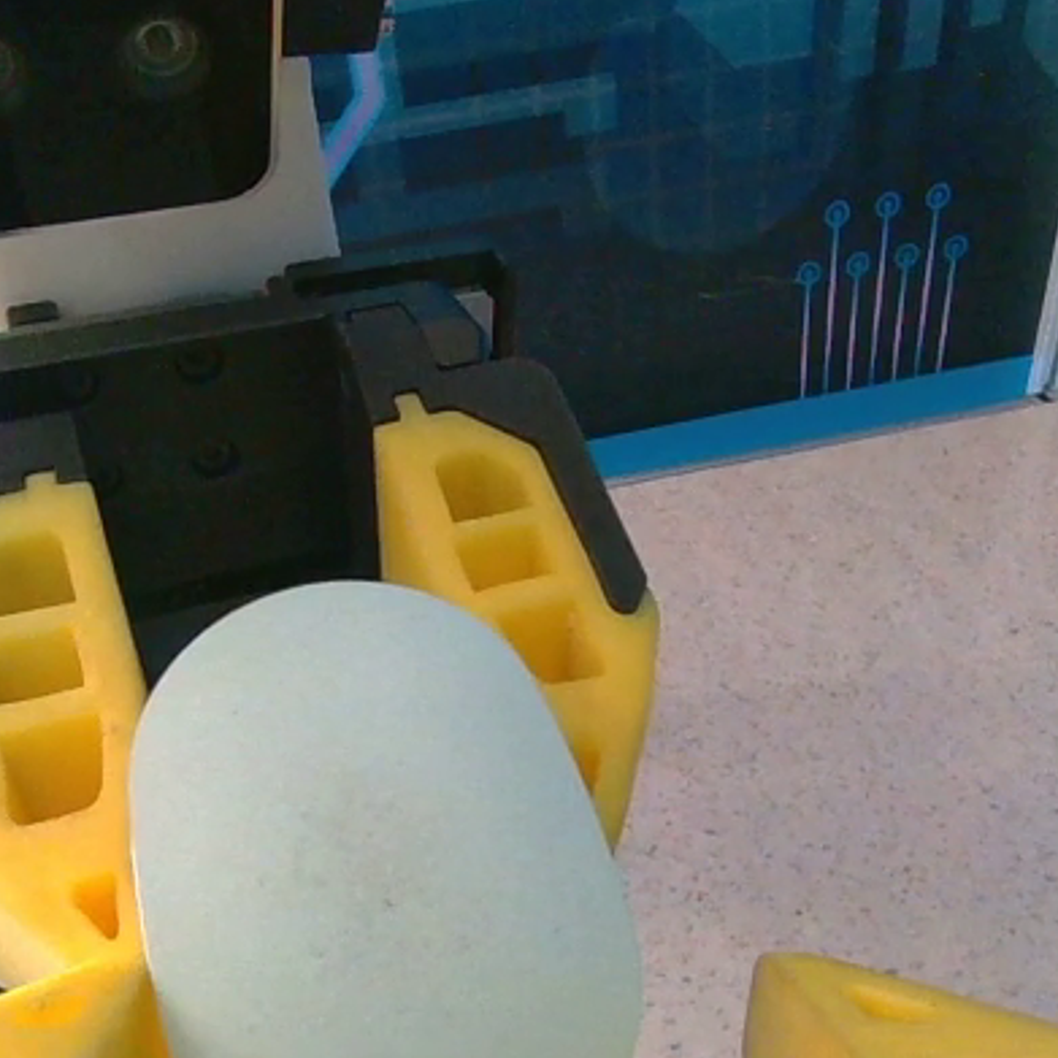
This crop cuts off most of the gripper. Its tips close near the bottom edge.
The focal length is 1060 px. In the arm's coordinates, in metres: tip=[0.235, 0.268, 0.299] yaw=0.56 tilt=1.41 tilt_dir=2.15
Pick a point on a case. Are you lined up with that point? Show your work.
Case: at (382, 905)
Spot straight below the gripper: (468, 1010)
Error right in the picture ≈ -0.006 m
Error up in the picture ≈ -0.001 m
Picture right, in the arm's axes = (cos(yaw), sin(yaw)) = (cos(0.56), sin(0.56)) = (0.847, 0.531)
Picture up, in the arm's axes = (-sin(yaw), cos(yaw)) = (-0.531, 0.847)
Move = error right * picture right + error up * picture up = -0.006 * (0.847, 0.531) + (-0.001) * (-0.531, 0.847) = (-0.005, -0.004) m
Target = tip + move = (0.235, 0.268) + (-0.005, -0.004) = (0.230, 0.264) m
Length of the move = sqrt((-0.005)^2 + (-0.004)^2) = 0.006 m
Lined up (within 0.02 m)? 0.006 < 0.02, so yes
